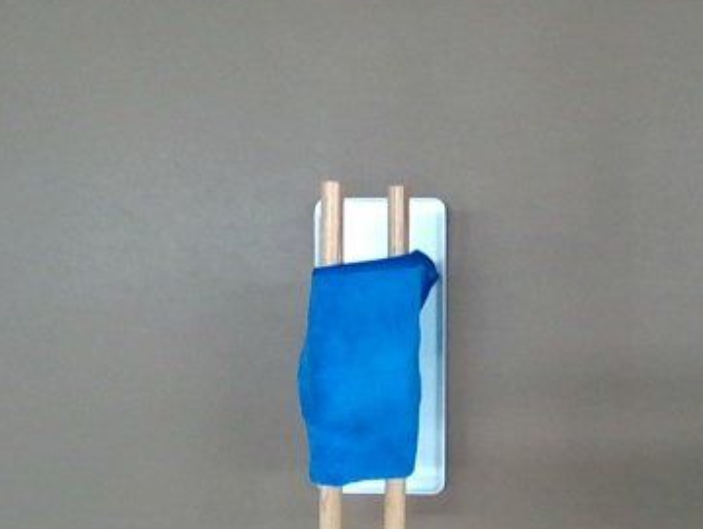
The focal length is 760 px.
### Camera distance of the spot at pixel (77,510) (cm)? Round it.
66 cm, roughly.

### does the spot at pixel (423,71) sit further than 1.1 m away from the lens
no

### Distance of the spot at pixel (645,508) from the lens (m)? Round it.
The depth is 0.59 m.

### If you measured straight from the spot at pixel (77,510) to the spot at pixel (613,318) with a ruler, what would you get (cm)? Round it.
Looks like 48 cm.

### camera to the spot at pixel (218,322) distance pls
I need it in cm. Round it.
The camera is 65 cm from the spot at pixel (218,322).

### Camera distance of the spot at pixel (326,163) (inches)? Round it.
Around 25 in.

